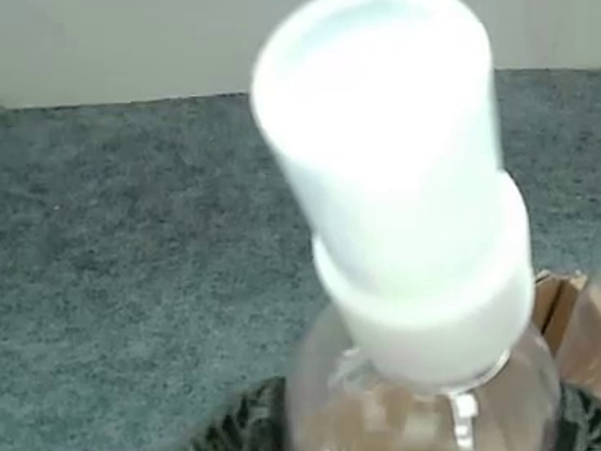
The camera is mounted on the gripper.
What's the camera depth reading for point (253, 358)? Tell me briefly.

Maybe 231 millimeters.

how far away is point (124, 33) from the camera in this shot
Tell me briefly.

About 306 millimeters.

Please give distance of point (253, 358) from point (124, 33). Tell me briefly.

149 millimeters

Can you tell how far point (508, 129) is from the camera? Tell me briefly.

Maybe 306 millimeters.

